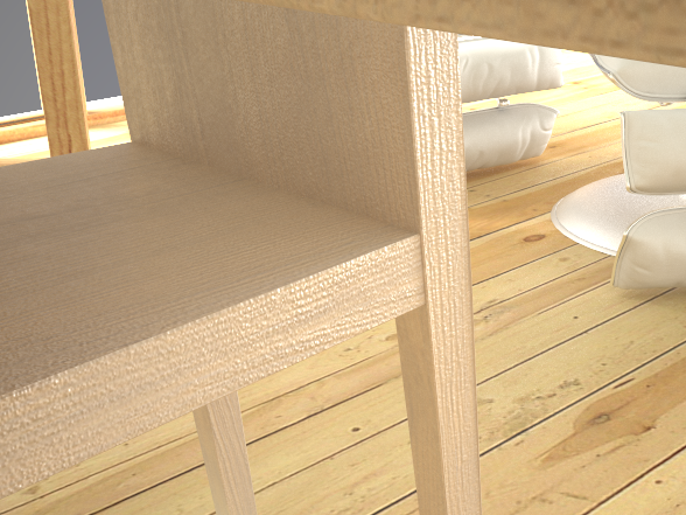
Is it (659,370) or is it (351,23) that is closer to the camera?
(351,23)

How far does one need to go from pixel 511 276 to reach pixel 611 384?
41 centimetres

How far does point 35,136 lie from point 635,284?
49.6 inches

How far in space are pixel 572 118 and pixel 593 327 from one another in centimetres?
137

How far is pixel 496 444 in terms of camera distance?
1.24 meters

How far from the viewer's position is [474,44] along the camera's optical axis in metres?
2.16

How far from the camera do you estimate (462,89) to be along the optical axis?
2.13 meters

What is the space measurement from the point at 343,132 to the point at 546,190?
1580 millimetres

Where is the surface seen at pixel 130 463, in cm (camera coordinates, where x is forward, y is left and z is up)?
(124, 25, -24)

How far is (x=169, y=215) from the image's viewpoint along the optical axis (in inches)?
27.6

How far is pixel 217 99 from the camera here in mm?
772

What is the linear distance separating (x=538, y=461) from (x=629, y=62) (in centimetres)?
70

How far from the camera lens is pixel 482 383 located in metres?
1.38

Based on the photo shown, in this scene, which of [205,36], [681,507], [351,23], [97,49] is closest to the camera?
[351,23]

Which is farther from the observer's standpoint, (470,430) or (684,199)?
(684,199)

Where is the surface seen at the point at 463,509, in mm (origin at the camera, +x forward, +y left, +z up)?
(753, -89, -186)

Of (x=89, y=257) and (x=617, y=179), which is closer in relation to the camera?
(x=89, y=257)

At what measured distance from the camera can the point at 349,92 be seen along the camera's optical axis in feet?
2.14

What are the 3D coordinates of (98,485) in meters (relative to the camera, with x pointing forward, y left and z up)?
(1.20, 0.28, -0.26)

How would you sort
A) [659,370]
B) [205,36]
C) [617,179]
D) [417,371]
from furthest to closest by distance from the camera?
[617,179]
[659,370]
[205,36]
[417,371]

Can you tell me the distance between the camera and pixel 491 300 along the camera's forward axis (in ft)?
5.41

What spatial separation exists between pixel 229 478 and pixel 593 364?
61 centimetres

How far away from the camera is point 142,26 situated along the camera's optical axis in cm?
82
